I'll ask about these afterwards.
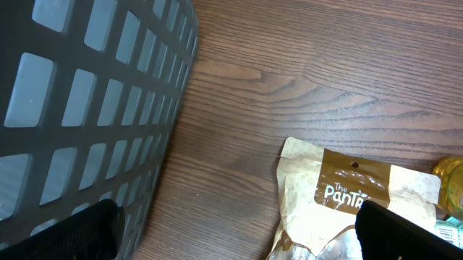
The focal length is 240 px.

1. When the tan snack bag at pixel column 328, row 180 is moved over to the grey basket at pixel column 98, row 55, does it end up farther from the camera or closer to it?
closer
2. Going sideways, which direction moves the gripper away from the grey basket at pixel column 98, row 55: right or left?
right
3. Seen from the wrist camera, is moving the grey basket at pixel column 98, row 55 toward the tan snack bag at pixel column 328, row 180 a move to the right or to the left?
right
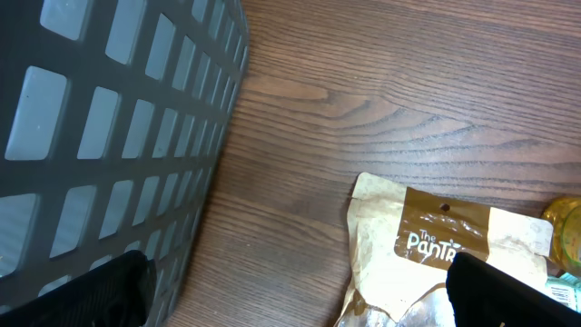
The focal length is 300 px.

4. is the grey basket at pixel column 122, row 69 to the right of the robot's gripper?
Nope.
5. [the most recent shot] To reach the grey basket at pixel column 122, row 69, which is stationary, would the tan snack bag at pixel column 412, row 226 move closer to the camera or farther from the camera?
closer
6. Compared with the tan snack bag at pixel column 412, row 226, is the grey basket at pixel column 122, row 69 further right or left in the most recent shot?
left
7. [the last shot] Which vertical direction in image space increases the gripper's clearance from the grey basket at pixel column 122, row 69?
down
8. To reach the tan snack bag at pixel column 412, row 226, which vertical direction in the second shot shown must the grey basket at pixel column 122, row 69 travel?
down
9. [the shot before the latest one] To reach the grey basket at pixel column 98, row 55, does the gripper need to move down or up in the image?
up
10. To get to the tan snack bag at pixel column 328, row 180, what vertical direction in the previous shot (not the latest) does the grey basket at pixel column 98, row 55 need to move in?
down
